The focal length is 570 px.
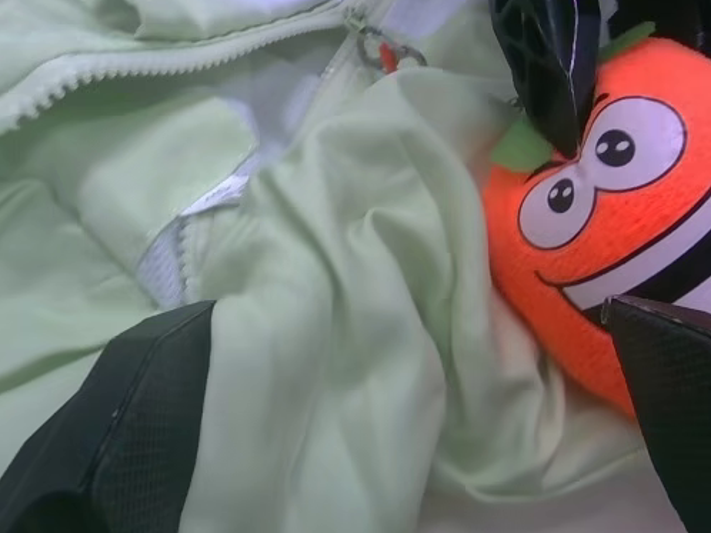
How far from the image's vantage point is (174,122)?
6.31 inches

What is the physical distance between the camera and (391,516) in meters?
0.100

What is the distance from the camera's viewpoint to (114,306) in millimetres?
140

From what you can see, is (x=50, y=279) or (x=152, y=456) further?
(x=50, y=279)

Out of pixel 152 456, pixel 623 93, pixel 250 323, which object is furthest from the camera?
pixel 623 93

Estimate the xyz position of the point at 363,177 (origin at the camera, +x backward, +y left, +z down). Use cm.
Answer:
(-12.3, -0.2, -1.9)

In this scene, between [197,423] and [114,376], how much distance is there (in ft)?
0.057

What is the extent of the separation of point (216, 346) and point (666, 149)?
97 mm

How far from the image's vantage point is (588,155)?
12.3 cm

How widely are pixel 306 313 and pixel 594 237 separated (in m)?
0.063

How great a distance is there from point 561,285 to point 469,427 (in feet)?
0.123

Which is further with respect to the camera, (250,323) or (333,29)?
(333,29)

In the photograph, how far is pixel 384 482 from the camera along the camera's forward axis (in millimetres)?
101

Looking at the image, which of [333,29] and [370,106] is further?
[333,29]

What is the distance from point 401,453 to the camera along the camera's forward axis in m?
0.103

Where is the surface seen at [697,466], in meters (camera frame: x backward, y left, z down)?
(-0.076, -0.047, 0.027)

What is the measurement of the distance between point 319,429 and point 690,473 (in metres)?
0.061

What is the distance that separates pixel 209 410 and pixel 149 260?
6.6 cm

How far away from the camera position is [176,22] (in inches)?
6.44

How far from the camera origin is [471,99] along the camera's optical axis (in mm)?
145

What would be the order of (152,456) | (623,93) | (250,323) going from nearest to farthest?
(152,456) < (250,323) < (623,93)

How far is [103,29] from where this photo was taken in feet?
0.518

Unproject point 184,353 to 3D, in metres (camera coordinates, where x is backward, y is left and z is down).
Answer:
(-0.079, 0.024, 0.012)
